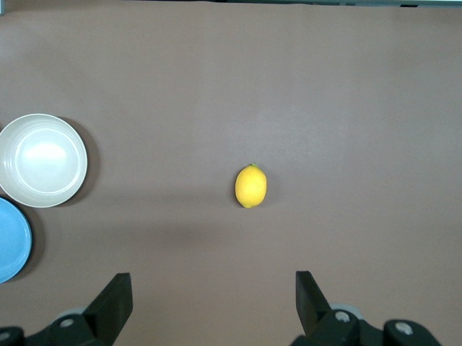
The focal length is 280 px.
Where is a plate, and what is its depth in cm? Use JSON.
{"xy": [44, 158], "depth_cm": 59.6}
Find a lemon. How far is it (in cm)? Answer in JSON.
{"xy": [250, 180], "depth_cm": 55.8}
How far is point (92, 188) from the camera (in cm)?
61.2
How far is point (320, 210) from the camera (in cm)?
61.9
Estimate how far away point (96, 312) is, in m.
0.113
